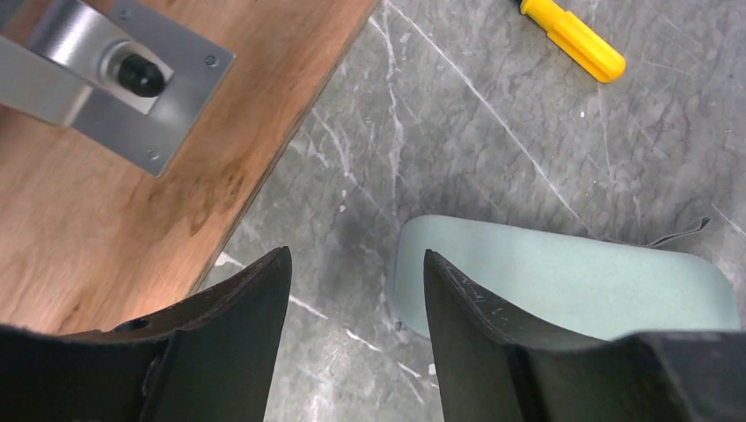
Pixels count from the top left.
Would nudging the metal bracket a little to the right in the camera's view make the gap between the metal bracket and the gripper larger or smaller?
[A] larger
[B] smaller
Answer: [B]
A vertical line sweeps across the photo from right to left. Which does it reach last, the metal bracket or the yellow handle?
[A] the yellow handle
[B] the metal bracket
Answer: [B]
Is 'go left' good advice for getting the gripper to the yellow handle, judging by the camera view?
[A] no
[B] yes
Answer: [A]
Turning the camera which way, right or left, would succeed in moving the pale grey-green oval case near (563, 281) toward the centre of the frame?
[A] right
[B] left
Answer: [A]
